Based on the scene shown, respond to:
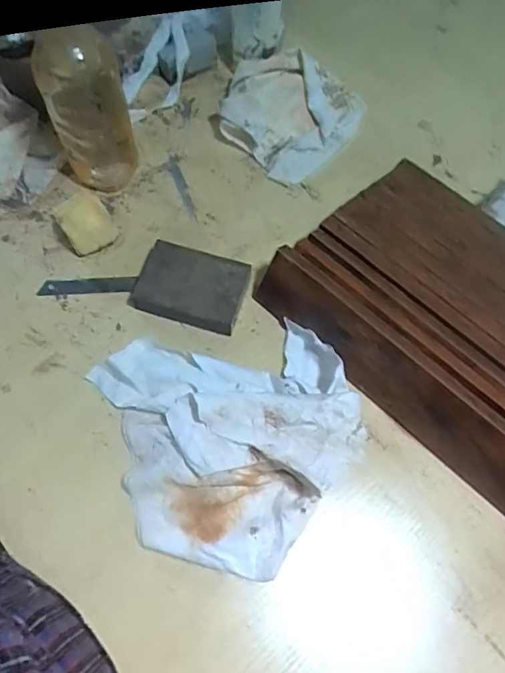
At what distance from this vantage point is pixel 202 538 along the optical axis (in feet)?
1.356

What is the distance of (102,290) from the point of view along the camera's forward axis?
518 mm

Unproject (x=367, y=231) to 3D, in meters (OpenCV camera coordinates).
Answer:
(0.106, -0.097, 0.480)

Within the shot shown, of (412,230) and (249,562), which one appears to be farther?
(412,230)

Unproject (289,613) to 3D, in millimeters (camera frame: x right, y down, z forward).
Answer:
(29, 214, 403)

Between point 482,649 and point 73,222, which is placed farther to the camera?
point 73,222

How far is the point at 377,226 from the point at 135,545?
1.131 feet

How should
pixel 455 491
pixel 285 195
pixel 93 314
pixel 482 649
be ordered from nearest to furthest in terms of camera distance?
pixel 482 649 → pixel 455 491 → pixel 93 314 → pixel 285 195

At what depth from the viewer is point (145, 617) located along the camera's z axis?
399mm

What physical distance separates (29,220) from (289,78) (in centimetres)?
32.4

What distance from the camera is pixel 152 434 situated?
0.444 m

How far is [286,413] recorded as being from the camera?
429 mm

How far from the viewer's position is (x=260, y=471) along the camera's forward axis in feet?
1.415

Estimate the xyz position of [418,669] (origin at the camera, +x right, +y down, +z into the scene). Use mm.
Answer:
(125, 250, 392)

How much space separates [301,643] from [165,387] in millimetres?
228

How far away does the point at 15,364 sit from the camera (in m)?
0.482

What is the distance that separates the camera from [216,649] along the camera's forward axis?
0.394 meters

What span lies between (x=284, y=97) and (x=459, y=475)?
1.449ft

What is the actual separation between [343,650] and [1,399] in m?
0.352

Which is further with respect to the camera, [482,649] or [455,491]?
[455,491]

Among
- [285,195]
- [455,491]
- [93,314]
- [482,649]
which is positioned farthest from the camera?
[285,195]

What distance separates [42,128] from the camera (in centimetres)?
56.2

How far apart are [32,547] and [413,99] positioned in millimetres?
620
